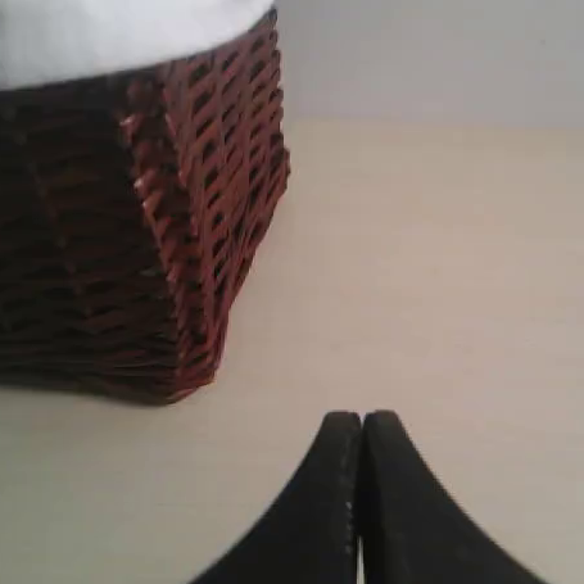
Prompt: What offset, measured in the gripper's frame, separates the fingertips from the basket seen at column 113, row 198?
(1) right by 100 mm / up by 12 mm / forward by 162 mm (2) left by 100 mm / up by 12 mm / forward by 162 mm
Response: 2

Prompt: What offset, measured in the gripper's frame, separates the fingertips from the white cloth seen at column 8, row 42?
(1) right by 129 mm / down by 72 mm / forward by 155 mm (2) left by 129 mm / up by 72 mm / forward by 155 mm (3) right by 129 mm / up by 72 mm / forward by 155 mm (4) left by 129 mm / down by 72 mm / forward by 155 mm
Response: 2

